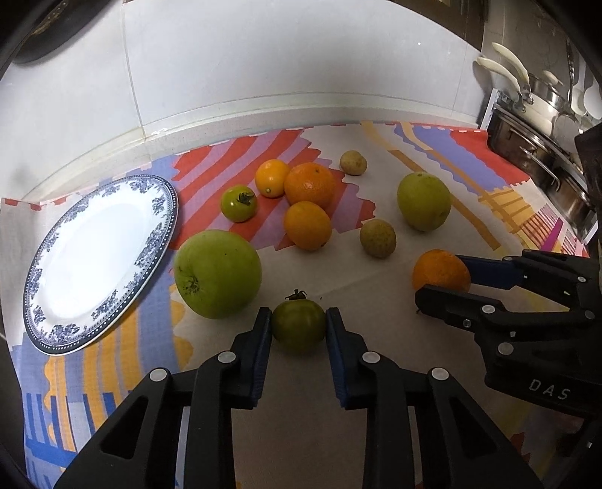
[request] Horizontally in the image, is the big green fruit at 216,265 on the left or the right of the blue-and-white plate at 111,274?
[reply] right
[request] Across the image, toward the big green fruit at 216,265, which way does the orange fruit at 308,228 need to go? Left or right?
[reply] left
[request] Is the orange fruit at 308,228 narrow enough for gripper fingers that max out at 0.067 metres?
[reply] Yep
